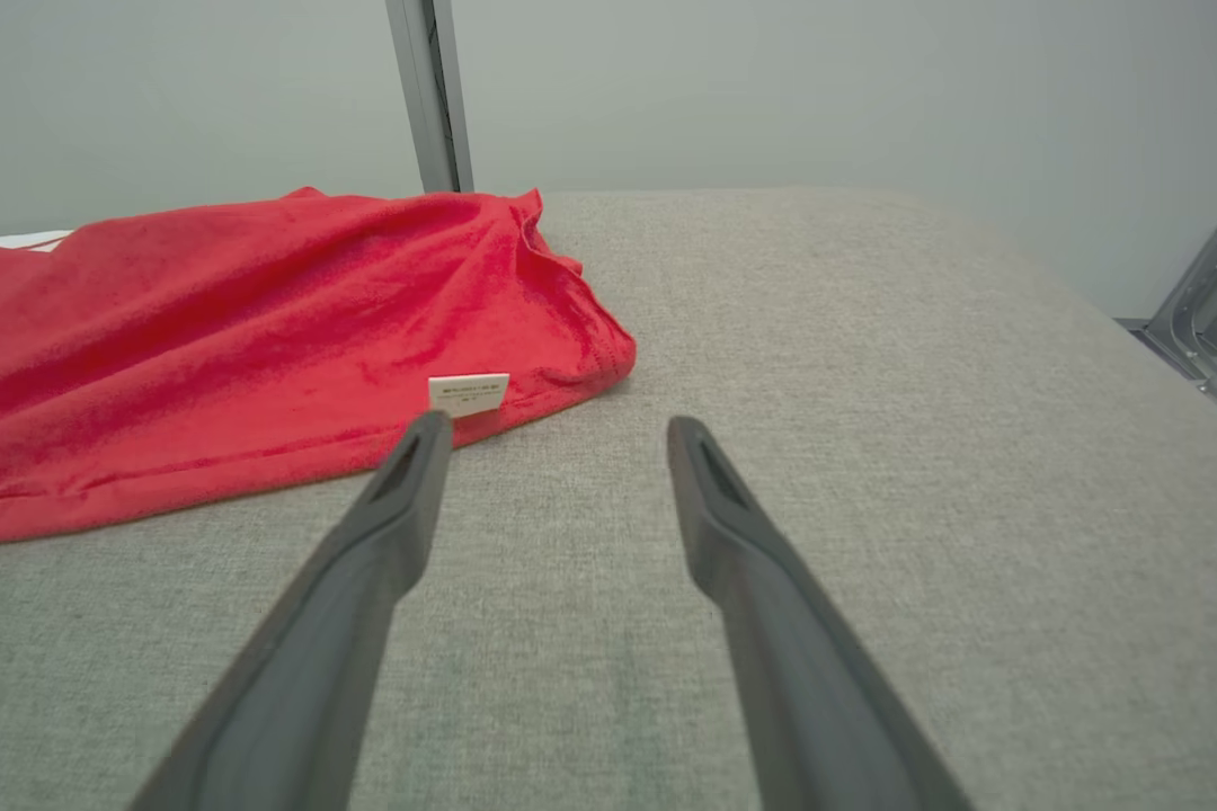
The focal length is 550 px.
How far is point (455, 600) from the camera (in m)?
0.159
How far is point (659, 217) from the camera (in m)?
0.350
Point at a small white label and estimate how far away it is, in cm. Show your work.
Position in the image: (464, 395)
Edges: (429, 398), (504, 393)
Size in pixels = sqrt((504 - 429)**2 + (398 - 393)**2) = 75 px
True size ~ 2.5 cm
Distance from the camera = focal length * true size / size in pixels = 550 * 2.5 / 75 = 18.3 cm
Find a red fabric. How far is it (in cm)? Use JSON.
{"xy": [179, 364], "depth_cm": 20.5}
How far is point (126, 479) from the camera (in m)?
0.181
